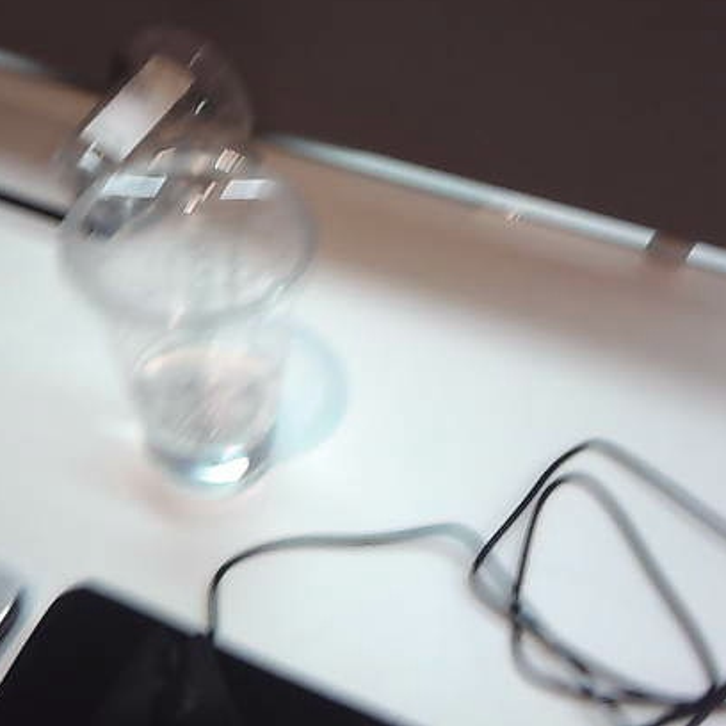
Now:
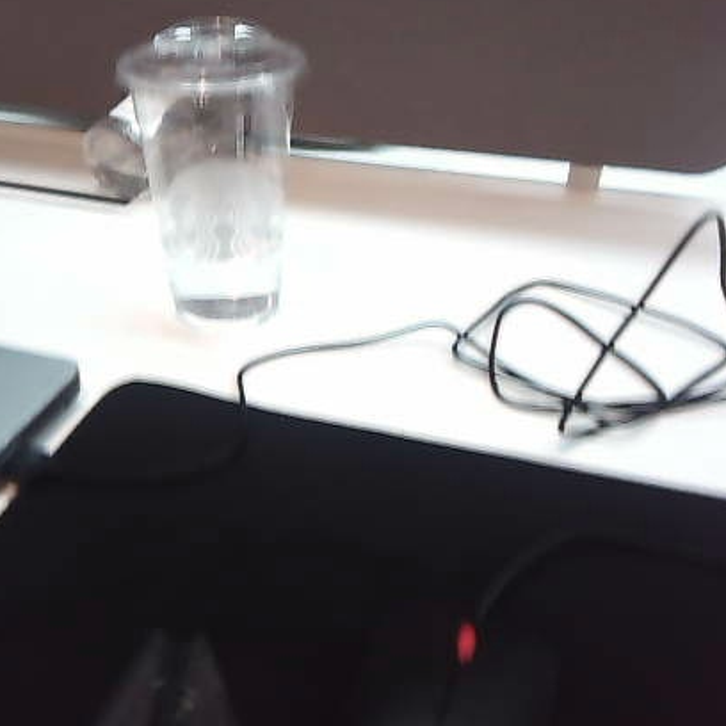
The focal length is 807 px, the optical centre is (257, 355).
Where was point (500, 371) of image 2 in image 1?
[525, 622]
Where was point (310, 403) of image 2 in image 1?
[291, 650]
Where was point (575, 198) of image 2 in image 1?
[654, 276]
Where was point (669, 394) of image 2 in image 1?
[724, 683]
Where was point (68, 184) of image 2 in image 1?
[37, 192]
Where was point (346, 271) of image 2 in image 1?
[359, 396]
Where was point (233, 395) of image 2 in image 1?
[201, 623]
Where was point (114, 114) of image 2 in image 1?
[96, 133]
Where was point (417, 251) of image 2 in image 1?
[449, 365]
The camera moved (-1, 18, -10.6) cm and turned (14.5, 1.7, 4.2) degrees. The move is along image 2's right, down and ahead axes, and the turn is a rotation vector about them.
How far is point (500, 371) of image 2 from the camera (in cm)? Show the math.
Match in image 1: (525, 622)
Lens distortion: small
With the camera's turn undone = (525, 622) rotated by (-14.5, -1.7, -4.2) degrees = (559, 847)
Parallax in y = 847 − 371 = 476 px
Pixels from centre = 847 − 355 = 492 px
Depth = (focal length × move down − pixels from centre × move ahead) / parallax = (807 × 18 − 492 × (-10.6)) / 476 = (14526 − (-5215.2)) / 476 = 19741.2 / 476 = 41.5 cm
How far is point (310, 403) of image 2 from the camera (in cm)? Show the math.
Match in image 1: (291, 650)
Lens distortion: small
With the camera's turn undone = (291, 650) rotated by (-14.5, -1.7, -4.2) degrees = (303, 907)
Parallax in y = 907 − 403 = 504 px
Pixels from centre = 907 − 355 = 552 px
Depth = (focal length × move down − pixels from centre × move ahead) / parallax = (807 × 18 − 552 × (-10.6)) / 504 = (14526 − (-5851.2)) / 504 = 20377.2 / 504 = 40.4 cm
